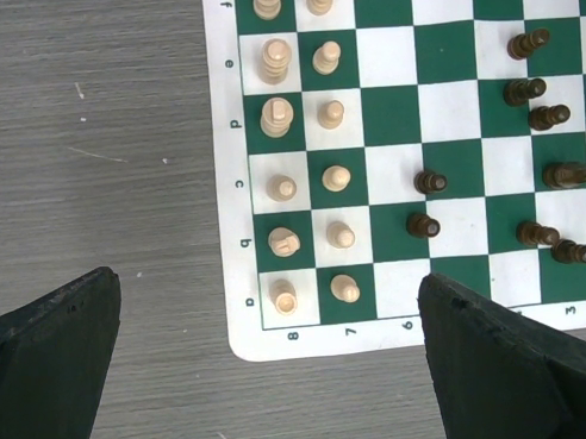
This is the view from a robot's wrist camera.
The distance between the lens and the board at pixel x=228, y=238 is 32 cm.
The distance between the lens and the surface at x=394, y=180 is 33 cm.
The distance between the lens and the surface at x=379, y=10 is 32 cm.
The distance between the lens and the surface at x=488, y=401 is 10 cm.
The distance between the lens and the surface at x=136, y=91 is 31 cm.
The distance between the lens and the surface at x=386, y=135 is 33 cm.
